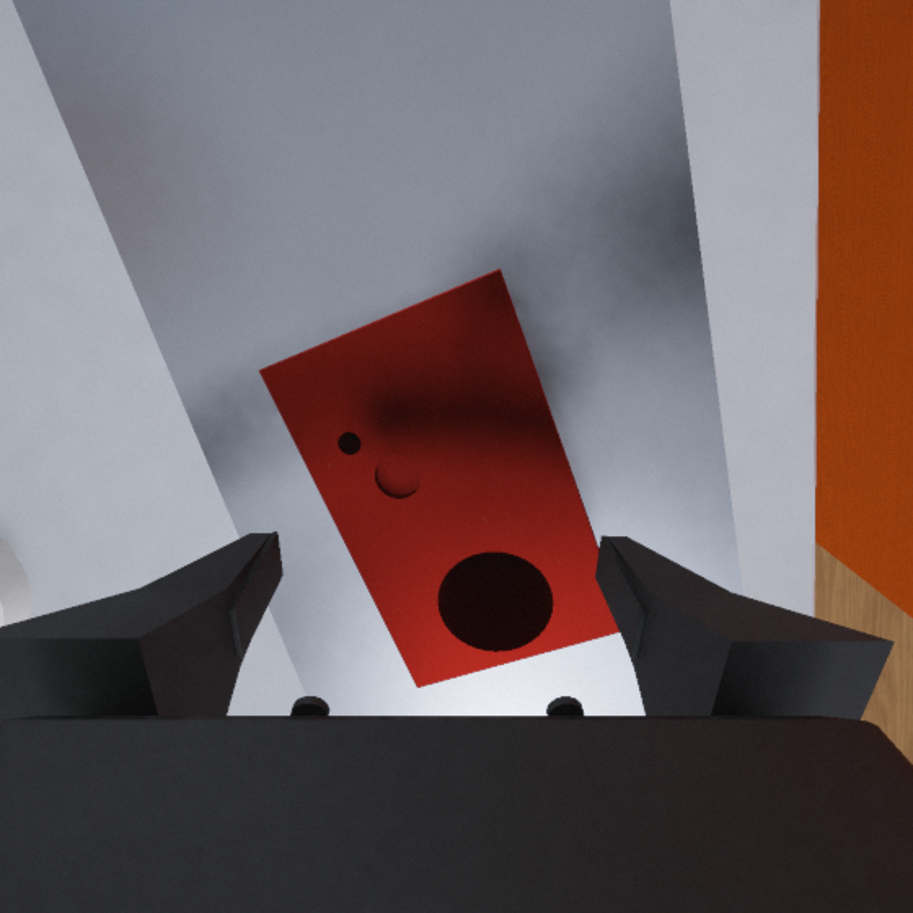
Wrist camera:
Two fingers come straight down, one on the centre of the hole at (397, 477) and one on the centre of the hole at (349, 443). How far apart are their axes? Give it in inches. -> 0.8 in
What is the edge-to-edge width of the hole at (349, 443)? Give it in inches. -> 0.3 in
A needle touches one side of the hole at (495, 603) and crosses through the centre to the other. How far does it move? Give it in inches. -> 1.7 in
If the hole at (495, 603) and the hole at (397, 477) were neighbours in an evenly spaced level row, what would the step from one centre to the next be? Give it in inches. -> 2.4 in
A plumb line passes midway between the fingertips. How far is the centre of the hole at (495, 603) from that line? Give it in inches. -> 2.0 in
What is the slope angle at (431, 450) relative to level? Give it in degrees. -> 0 deg
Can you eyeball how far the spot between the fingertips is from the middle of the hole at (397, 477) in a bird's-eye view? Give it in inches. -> 0.8 in
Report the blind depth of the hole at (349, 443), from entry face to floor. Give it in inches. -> 0.6 in
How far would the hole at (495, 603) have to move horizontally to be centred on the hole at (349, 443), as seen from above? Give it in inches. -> 3.1 in
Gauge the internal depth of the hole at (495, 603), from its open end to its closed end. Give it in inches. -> 2.4 in
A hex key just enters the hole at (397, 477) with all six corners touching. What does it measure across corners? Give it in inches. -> 0.6 in
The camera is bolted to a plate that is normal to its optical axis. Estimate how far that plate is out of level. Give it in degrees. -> 18 deg
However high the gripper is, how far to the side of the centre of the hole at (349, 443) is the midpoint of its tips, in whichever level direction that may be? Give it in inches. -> 1.5 in
